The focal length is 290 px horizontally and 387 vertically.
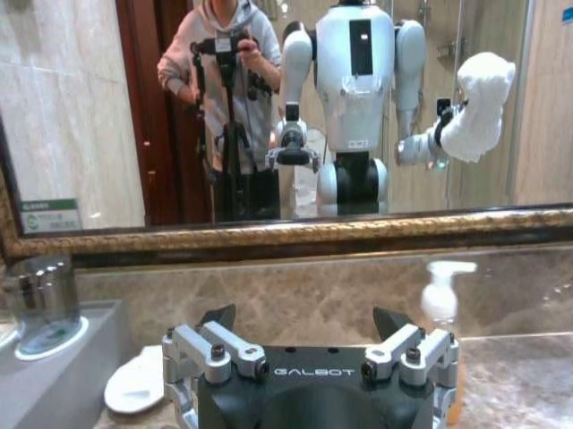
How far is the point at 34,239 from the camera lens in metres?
0.372

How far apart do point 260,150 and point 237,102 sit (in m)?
0.163

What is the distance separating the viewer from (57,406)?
0.907ft

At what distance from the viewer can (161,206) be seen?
4.571ft

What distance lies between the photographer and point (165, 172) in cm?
136.9

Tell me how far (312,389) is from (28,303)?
0.369 m

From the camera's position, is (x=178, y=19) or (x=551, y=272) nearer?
(x=551, y=272)

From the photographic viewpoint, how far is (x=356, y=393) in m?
0.089

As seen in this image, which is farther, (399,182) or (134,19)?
(399,182)

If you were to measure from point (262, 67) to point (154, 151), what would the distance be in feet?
2.143

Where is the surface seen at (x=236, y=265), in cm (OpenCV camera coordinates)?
(-7.2, 4.9, 38.2)

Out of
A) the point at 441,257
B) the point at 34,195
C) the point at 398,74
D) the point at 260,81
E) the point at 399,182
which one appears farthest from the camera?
the point at 399,182

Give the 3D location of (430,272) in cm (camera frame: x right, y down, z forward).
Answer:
(14.9, 4.4, 30.7)

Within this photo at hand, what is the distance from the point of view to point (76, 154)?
0.608 metres

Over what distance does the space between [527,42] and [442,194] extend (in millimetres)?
860

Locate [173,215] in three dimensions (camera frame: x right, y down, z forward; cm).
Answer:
(-57.6, -0.5, 140.7)

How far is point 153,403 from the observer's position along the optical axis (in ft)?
1.072

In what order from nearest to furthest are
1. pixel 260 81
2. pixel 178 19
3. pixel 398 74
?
pixel 398 74
pixel 260 81
pixel 178 19

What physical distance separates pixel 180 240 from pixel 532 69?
6.438 ft

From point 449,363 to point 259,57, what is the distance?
101.0 centimetres

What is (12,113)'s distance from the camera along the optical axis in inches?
18.89

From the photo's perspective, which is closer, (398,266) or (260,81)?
(398,266)

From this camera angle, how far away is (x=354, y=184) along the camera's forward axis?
81.2cm
